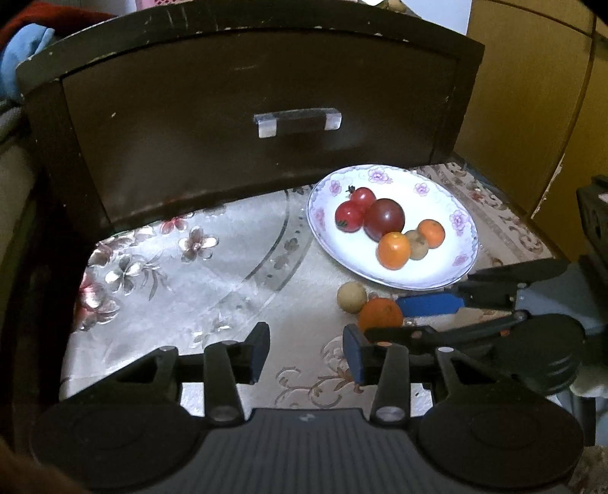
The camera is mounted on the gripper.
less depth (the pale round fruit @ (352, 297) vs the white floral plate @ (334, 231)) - the pale round fruit
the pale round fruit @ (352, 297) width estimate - 2.4 cm
